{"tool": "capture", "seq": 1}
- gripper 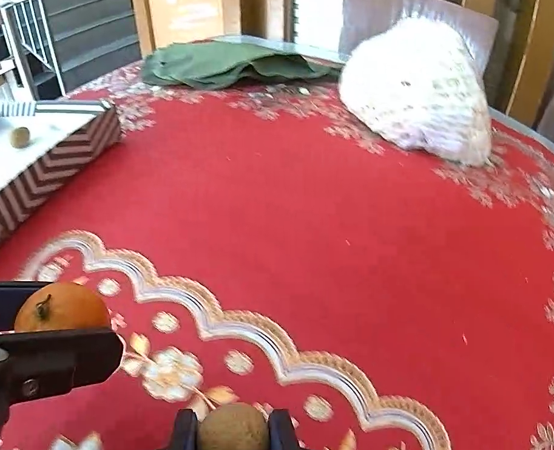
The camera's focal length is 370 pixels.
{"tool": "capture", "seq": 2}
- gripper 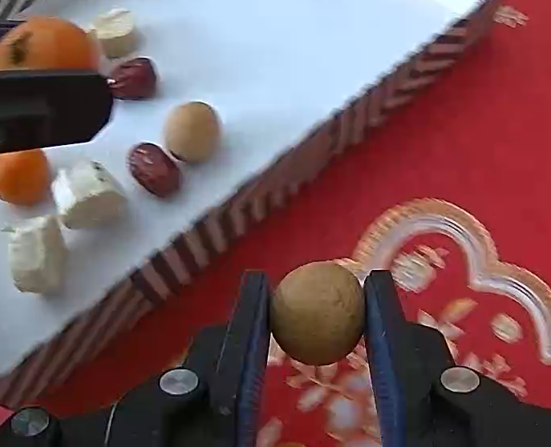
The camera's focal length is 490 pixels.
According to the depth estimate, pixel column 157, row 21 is 11.2 in from the camera.
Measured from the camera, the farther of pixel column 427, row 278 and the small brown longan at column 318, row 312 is pixel column 427, row 278.
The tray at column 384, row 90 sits 8.4 in from the camera.
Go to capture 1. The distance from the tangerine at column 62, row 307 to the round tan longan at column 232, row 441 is 2.7 in.
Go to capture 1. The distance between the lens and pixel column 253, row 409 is 4.1 in.
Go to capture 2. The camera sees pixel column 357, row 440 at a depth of 6.8 in.
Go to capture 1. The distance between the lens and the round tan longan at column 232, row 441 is 3.6 in.
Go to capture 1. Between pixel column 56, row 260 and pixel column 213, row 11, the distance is 40.2 in.
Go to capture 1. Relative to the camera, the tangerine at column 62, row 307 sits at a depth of 4.0 in.
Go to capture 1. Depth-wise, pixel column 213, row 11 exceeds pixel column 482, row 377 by 32.0 in.
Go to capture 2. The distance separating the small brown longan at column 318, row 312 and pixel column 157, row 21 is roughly 9.5 in.
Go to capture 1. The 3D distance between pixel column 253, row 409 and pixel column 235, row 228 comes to 5.8 in.
